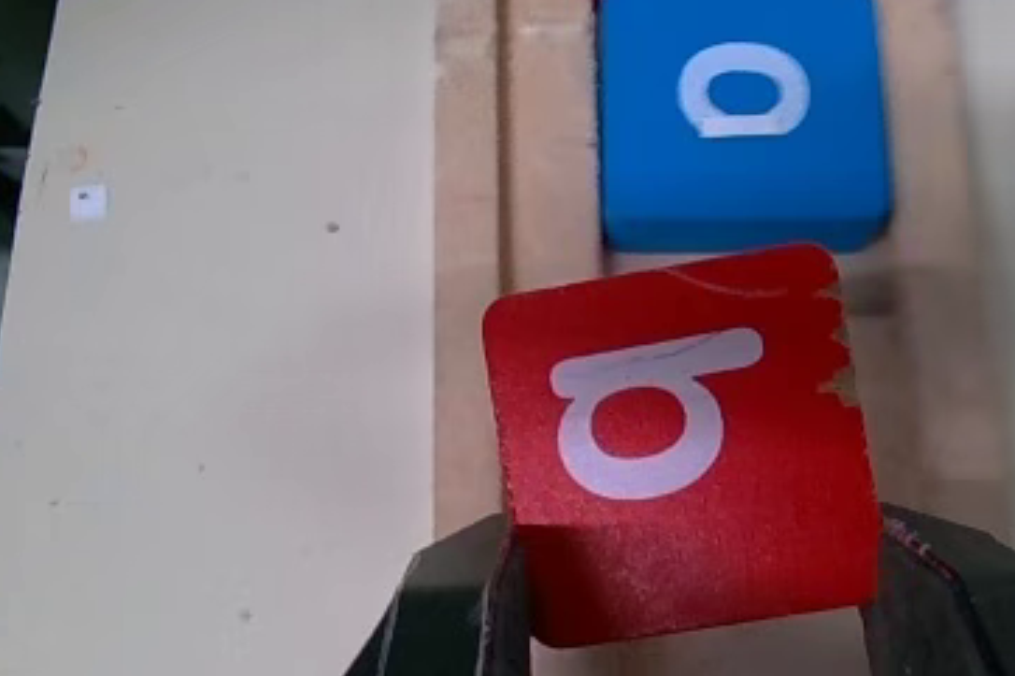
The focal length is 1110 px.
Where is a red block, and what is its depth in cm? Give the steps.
Pixel: (679, 424)
Edges: (507, 480), (860, 418)
Size in pixels = sqrt((860 - 507)**2 + (480 - 418)**2) = 358 px
Real size ~ 3.1 cm
Depth = focal length * real size / size in pixels = 1110 * 3.1 / 358 = 9.6 cm
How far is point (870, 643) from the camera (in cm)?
9.9
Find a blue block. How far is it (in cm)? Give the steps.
Pixel: (741, 172)
Edges: (601, 113), (884, 113)
Size in pixels = 884 - 601 = 283 px
Real size ~ 3.2 cm
Depth = focal length * real size / size in pixels = 1110 * 3.2 / 283 = 12.6 cm
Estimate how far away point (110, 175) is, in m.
0.139
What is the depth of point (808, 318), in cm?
9.6
